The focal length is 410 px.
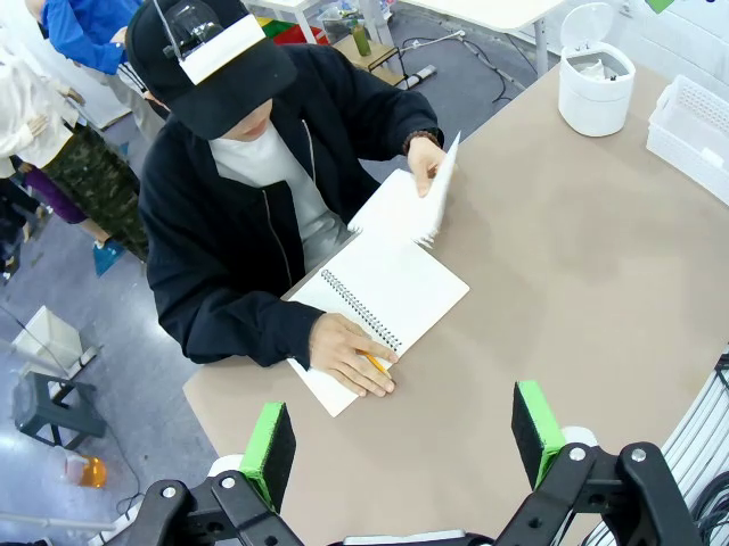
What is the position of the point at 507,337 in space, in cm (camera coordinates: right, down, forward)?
(20.6, 8.4, 55.9)

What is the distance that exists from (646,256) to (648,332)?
12.7cm

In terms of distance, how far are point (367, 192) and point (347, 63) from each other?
0.894ft

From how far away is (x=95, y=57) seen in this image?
1097 mm

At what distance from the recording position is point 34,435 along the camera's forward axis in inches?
55.17

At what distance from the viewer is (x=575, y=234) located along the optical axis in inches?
23.43

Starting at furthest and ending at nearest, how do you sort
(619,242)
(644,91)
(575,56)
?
(644,91) > (575,56) > (619,242)

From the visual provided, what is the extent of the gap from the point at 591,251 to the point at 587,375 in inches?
7.76

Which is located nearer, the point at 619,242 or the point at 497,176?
the point at 619,242

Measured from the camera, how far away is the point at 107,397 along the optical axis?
1.754 m

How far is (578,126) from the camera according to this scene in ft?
2.190

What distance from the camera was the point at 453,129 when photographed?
194.7 centimetres

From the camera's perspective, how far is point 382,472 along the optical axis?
0.522m

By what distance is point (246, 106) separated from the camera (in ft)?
1.302

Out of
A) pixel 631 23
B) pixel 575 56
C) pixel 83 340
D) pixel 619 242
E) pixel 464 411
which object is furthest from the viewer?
pixel 83 340

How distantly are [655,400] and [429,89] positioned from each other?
6.839 feet

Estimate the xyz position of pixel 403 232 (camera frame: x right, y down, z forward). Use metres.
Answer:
(0.059, -0.066, 0.593)

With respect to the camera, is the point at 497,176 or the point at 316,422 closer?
the point at 316,422

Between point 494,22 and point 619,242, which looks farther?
point 494,22

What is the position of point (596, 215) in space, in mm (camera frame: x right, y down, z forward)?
(385, -103, 599)

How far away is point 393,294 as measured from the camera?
0.637m

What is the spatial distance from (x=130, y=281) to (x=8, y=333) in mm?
1427

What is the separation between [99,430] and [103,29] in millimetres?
1800
